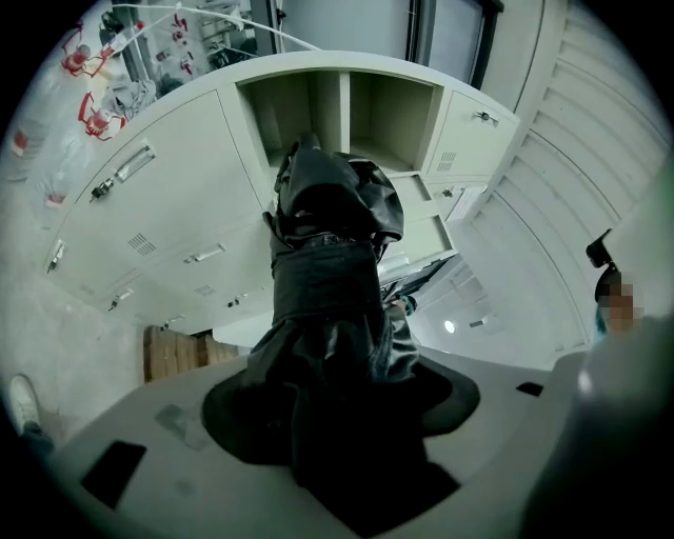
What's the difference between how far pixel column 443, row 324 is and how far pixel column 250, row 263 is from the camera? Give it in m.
3.436
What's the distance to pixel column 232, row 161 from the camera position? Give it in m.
0.227
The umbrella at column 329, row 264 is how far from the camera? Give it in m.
0.108
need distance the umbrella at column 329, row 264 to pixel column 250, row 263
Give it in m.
0.453
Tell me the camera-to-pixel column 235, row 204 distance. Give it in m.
0.300
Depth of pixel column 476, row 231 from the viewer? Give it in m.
1.494
